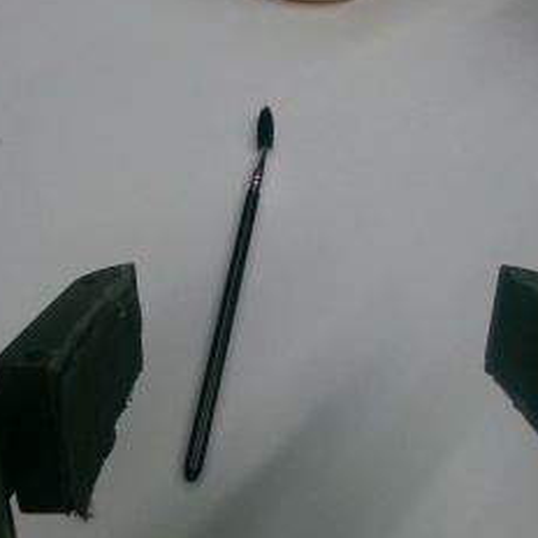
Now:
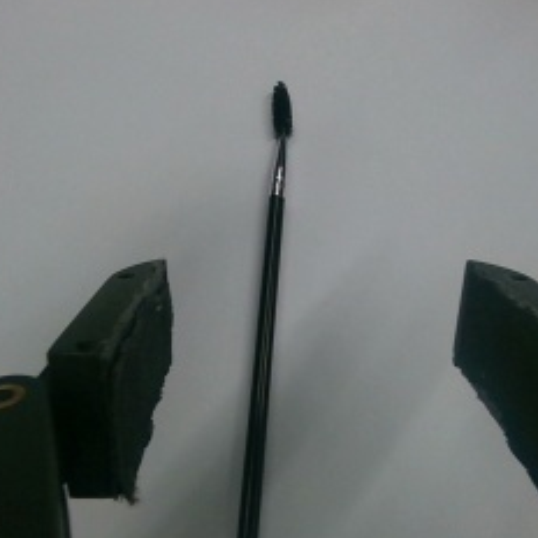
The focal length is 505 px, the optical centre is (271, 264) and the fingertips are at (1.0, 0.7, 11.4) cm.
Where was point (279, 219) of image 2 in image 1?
[252, 211]
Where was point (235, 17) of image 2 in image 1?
[235, 58]
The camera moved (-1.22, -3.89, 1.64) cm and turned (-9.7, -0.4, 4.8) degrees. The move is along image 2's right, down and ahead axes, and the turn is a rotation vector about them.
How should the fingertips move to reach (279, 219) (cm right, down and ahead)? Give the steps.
Match in image 1: (252, 211)
Lens distortion: small
Without the rotation = (252, 211) rotated by (9.7, 0.4, -4.8) degrees = (247, 124)
Disparity in y = 124 - 219 = -95 px
Pixels from centre = 124 - 264 = -140 px
Depth = (focal length * move down - pixels from centre * move ahead) / disparity = (505 * (-3.89) - (-140) * 1.64) / (-95) = (-1964.45 - (-229.6)) / (-95) = -1734.85 / (-95) = 18.3 cm
Right of the camera = (x - centre x) * depth / focal length = (279 - 271) * 18.3 / 505 = 0.3 cm
Down from the camera = (y - centre y) * depth / focal length = (219 - 264) * 18.3 / 505 = -1.6 cm
From the fingertips = (right, down, depth) - fingertips = (0.3, -1.6, 18.3) - (1.0, 0.7, 11.4) = (-0.7, -2.3, 6.9) cm
Between the fingers? no
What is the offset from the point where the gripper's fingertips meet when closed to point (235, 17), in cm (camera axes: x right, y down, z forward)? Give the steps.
Match in image 1: (235, 58)
Lens distortion: small
Without the rotation = (235, 58) rotated by (9.7, 0.4, -4.8) degrees = (213, -46)
Disparity in y = -46 - 17 = -63 px
Pixels from centre = -46 - 264 = -310 px
Depth = (focal length * move down - pixels from centre * move ahead) / disparity = (505 * (-3.89) - (-310) * 1.64) / (-63) = (-1964.45 - (-508.4)) / (-63) = -1456.05 / (-63) = 23.1 cm
Right of the camera = (x - centre x) * depth / focal length = (235 - 271) * 23.1 / 505 = -1.6 cm
Down from the camera = (y - centre y) * depth / focal length = (17 - 264) * 23.1 / 505 = -11.3 cm
From the fingertips = (right, down, depth) - fingertips = (-1.6, -11.3, 23.1) - (1.0, 0.7, 11.4) = (-2.6, -12.0, 11.7) cm
Between the fingers? no
